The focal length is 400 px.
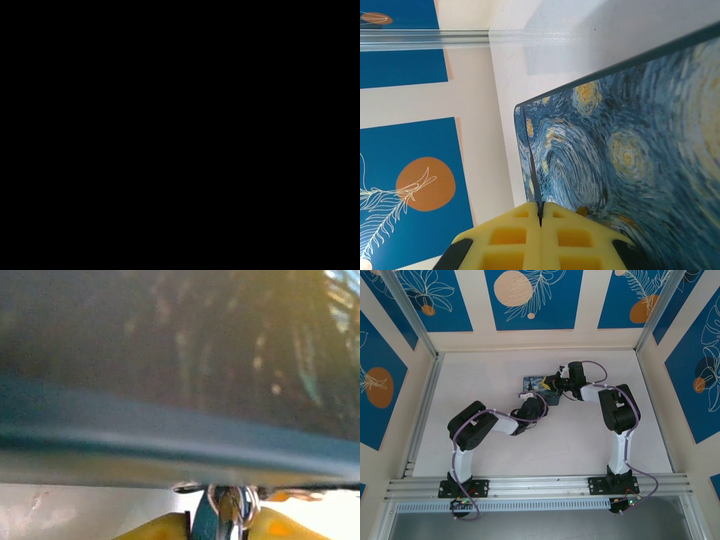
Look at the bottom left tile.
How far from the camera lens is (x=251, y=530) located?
7.9 cm

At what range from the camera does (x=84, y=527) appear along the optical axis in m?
0.10

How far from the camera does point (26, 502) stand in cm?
8.8

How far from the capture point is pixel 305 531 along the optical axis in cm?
7.9

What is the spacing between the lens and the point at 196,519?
7.6 cm

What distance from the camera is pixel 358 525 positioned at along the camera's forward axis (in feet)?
0.55

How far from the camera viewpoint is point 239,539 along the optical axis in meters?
0.07

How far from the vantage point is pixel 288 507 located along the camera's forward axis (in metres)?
0.14
